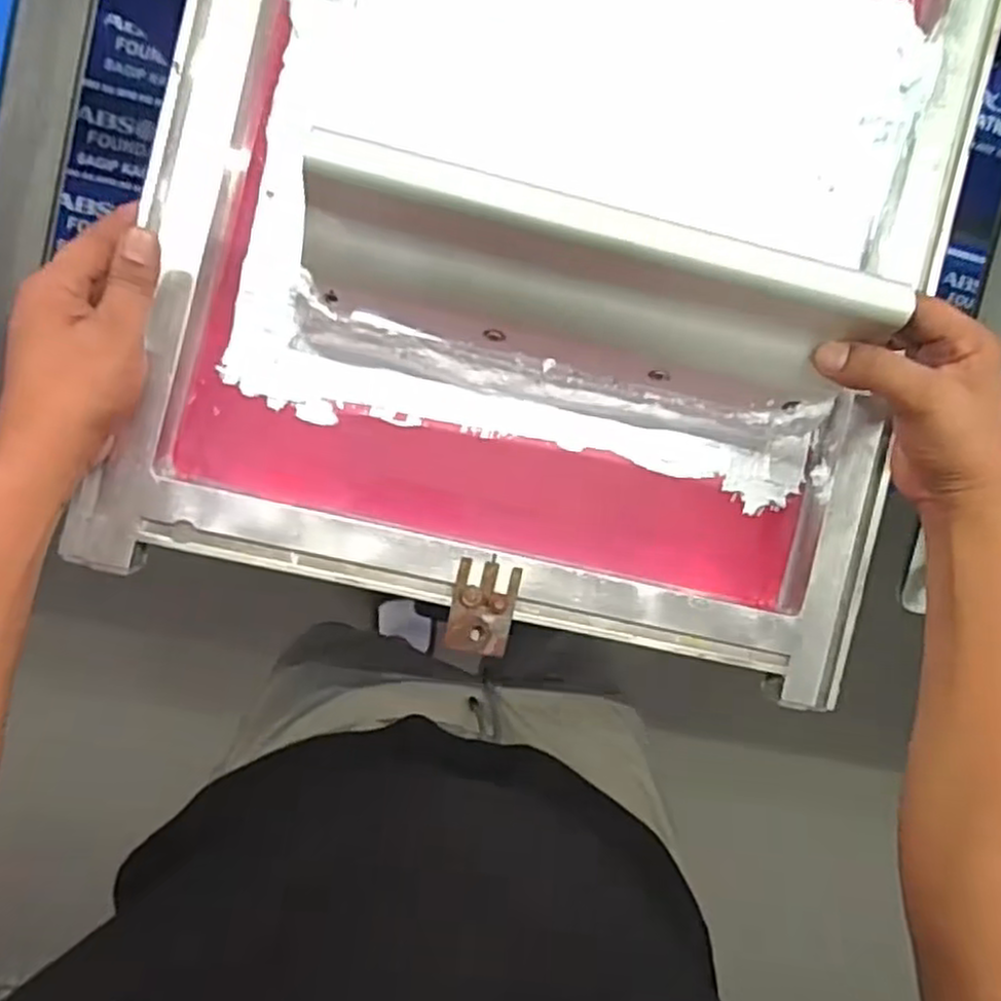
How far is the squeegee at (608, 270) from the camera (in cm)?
41.9
